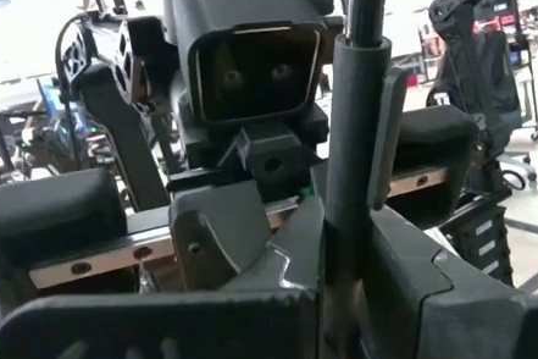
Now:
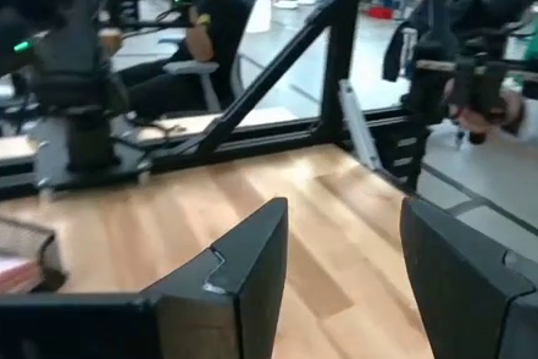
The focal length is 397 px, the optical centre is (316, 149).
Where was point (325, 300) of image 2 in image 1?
out of view
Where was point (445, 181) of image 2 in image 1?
[535, 231]
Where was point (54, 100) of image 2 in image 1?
moved
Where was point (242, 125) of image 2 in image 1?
hidden
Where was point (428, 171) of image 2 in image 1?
[513, 226]
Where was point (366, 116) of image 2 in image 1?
hidden
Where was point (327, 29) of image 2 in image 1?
hidden
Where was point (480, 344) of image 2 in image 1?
on the gripper
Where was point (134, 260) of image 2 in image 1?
out of view
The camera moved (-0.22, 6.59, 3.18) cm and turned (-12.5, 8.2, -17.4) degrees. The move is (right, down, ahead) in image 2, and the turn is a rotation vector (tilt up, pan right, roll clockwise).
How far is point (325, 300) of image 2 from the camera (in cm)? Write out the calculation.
Same point in image 1: out of view, so can't triangulate
Depth ≈ 35.7 cm
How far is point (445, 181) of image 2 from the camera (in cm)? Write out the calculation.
Same point in image 1: (535, 231)
Lens distortion: small
Corrected for the turn = (535, 231) rotated by (12.5, -8.2, 17.4) degrees = (442, 190)
Parallax in y = 190 - 181 = 9 px, too small to triangulate
Depth ≈ 252.6 cm
